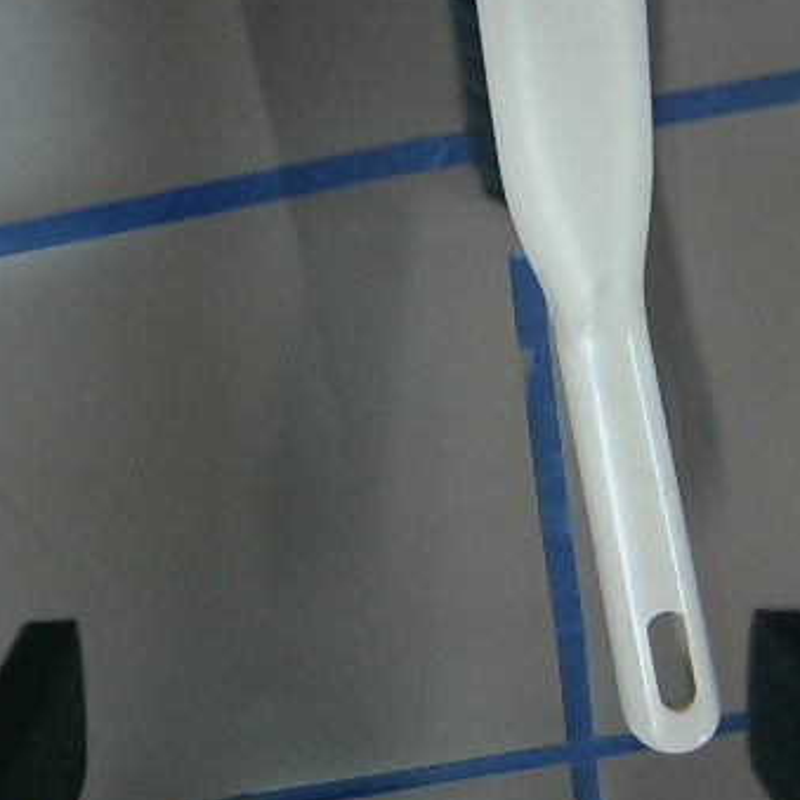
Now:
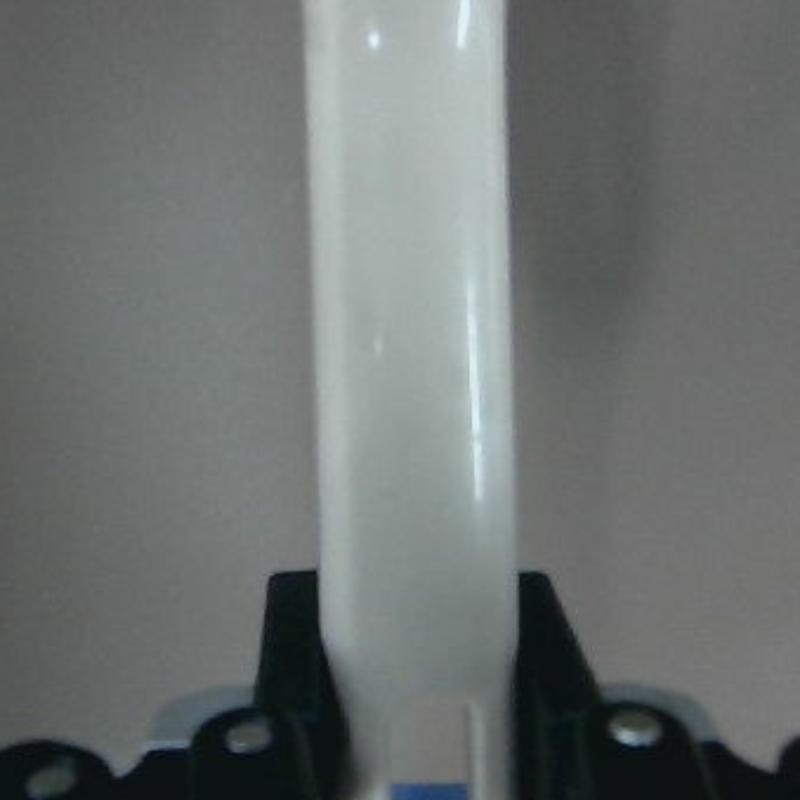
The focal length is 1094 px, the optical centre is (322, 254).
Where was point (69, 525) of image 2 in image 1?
[380, 604]
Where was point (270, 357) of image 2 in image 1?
[503, 478]
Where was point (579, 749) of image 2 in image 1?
on the gripper
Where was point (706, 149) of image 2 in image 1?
[778, 303]
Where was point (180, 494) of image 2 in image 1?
[452, 573]
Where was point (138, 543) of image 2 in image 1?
[426, 609]
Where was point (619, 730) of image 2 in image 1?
on the gripper
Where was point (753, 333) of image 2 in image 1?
out of view
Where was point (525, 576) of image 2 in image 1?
on the gripper
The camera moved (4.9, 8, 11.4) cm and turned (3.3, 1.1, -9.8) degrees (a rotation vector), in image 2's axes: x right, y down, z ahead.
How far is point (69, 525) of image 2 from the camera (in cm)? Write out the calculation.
Match in image 1: (380, 604)
Lens distortion: small
With the camera's turn undone = (380, 604) rotated by (-3.3, -1.1, 9.8) degrees = (293, 678)
Disparity in x = 293 - 69 = 224 px
Pixels from centre = 293 - 322 = -29 px
Depth = (focal length · move right - pixels from centre · move ahead) / disparity = (1094 · 4.9 - (-29) · 11.4) / 224 = (5360.6 - (-330.6)) / 224 = 5691.2 / 224 = 25.4 cm
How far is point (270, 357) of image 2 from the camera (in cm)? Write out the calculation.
Match in image 1: (503, 478)
Lens distortion: small
With the camera's turn undone = (503, 478) rotated by (-3.3, -1.1, 9.8) degrees = (437, 570)
Disparity in y = 570 - 357 = 213 px
Pixels from centre = 570 - 254 = 316 px
Depth = (focal length · move down - pixels from centre · move ahead) / disparity = (1094 · 8 - 316 · 11.4) / 213 = (8752 - 3602.4) / 213 = 5149.6 / 213 = 24.2 cm
